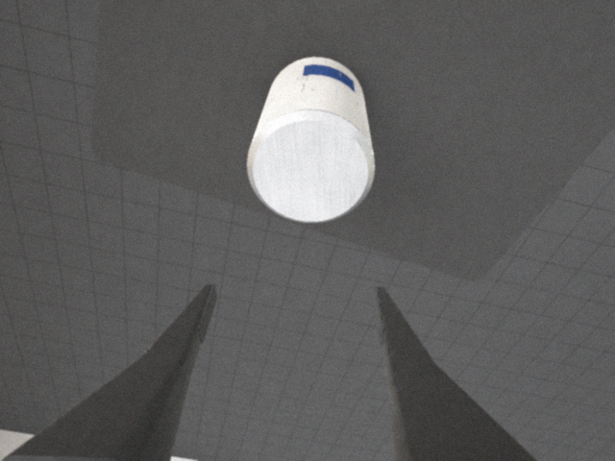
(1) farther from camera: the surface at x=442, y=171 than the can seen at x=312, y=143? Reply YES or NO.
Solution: YES
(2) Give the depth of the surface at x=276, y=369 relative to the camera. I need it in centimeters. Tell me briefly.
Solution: The surface at x=276, y=369 is at a depth of 54.3 cm.
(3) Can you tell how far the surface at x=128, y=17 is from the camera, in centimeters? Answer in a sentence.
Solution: The estimated depth of the surface at x=128, y=17 from the camera is 30.1 cm.
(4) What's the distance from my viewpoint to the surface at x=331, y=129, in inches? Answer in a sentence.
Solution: The surface at x=331, y=129 lies at roughly 8.9 in from the camera.
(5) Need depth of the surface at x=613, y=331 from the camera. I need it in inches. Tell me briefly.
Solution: The surface at x=613, y=331 sits 18.6 in from the camera.
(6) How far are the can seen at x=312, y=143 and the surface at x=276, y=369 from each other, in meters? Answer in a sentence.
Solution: Measured in 3D, the distance from the can seen at x=312, y=143 to the surface at x=276, y=369 is 0.386 m.
